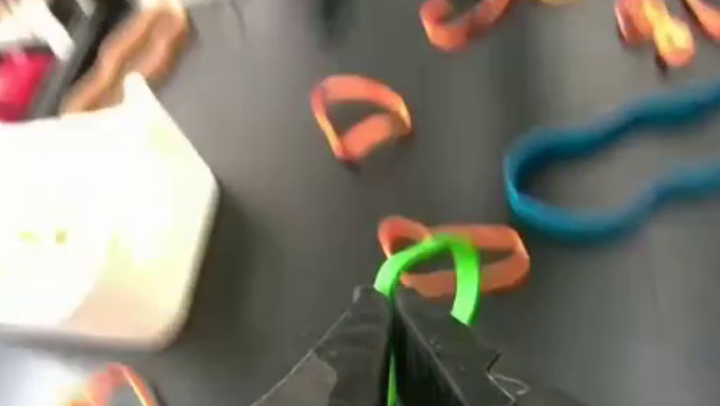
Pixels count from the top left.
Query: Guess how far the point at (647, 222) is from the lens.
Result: 9.6 inches
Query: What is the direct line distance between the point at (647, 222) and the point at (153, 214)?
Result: 9.7 inches
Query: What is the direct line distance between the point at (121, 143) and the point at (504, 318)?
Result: 9.9 inches
